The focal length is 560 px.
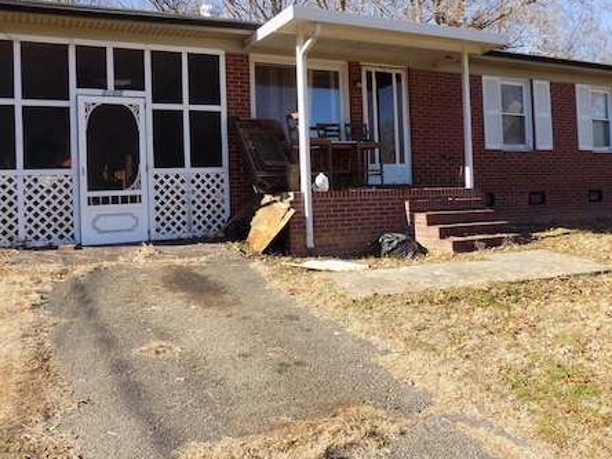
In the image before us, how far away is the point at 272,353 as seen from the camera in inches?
157

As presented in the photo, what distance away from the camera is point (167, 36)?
8.32 metres

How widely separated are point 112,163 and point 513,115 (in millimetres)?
7896

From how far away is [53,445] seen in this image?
2754 millimetres

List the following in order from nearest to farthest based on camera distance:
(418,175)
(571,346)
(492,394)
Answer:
1. (492,394)
2. (571,346)
3. (418,175)

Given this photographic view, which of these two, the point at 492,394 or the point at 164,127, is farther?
the point at 164,127

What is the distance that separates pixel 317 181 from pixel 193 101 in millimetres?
2427

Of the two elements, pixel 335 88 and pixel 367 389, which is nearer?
pixel 367 389

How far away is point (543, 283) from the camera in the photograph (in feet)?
18.7

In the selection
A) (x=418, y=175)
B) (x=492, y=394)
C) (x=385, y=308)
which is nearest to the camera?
(x=492, y=394)

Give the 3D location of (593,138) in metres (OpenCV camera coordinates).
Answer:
(6.50, -2.06, 12.36)

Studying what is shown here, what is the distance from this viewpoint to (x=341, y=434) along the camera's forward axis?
9.23ft

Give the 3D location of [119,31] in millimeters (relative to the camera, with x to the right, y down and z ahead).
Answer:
(-2685, -2861, 8041)

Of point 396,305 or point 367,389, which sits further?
point 396,305

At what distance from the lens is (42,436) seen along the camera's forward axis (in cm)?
284

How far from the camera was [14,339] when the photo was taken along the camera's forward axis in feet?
13.9

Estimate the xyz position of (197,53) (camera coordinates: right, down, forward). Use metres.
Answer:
(-1.67, -2.73, 8.59)

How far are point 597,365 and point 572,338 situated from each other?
1.76 feet

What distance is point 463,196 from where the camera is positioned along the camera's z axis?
8.73 metres

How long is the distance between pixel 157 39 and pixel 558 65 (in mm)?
8033

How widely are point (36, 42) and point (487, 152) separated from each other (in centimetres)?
806

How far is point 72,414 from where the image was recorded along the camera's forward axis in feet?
10.2

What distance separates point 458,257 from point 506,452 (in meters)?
4.72
